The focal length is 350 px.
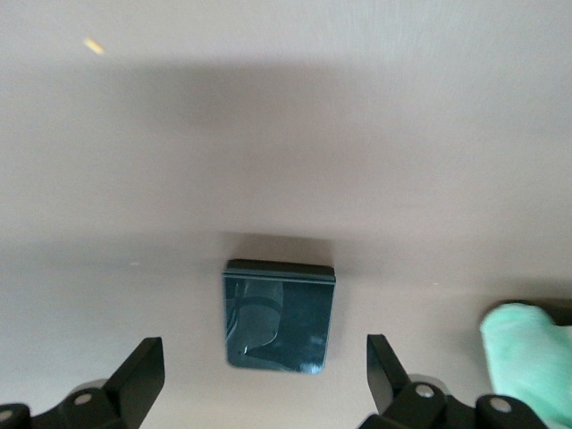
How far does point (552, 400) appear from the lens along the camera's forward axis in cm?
17.6

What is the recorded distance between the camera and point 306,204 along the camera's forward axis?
0.699ft

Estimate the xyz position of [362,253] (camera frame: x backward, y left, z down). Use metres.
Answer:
(-0.225, -0.048, 0.024)

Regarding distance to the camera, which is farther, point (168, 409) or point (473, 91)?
point (168, 409)

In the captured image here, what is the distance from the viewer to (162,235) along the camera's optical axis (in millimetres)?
228

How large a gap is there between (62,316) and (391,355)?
254mm

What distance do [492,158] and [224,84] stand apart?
0.155 metres

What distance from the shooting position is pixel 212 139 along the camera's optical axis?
0.199 m

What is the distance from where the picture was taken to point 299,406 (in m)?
0.290

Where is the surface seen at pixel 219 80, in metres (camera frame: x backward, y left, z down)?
(-0.186, 0.037, -0.073)

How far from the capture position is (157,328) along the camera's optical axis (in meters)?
0.263

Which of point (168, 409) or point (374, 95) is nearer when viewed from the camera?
point (374, 95)

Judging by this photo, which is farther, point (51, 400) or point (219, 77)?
point (51, 400)

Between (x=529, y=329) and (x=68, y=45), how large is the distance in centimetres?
31.2

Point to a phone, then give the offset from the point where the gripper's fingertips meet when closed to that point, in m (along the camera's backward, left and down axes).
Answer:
(264, 341), offset (-0.084, 0.006, 0.031)

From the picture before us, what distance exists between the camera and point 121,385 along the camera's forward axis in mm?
113

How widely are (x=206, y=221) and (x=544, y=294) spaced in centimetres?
22.9

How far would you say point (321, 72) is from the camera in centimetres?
18.1
